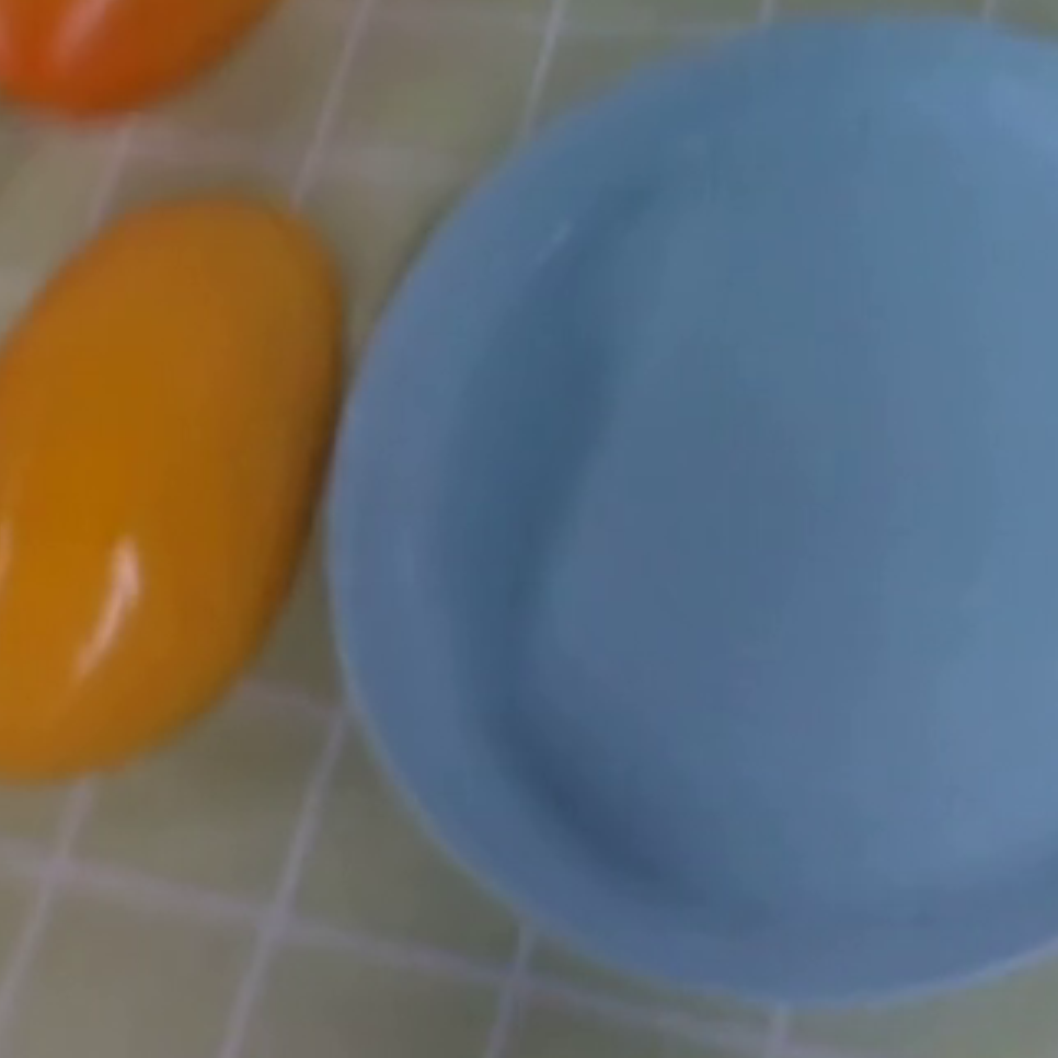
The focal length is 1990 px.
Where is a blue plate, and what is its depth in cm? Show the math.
Position in the image: (849, 494)
Edges: (844, 21), (844, 1000)
Apparent size = 1000 - 21 = 979 px
Physical size ≈ 19.1 cm
Depth = focal length * physical size / apparent size = 1990 * 19.1 / 979 = 38.8 cm
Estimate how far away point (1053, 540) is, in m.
0.370
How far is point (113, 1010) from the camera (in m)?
0.385
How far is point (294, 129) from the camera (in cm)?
46.0
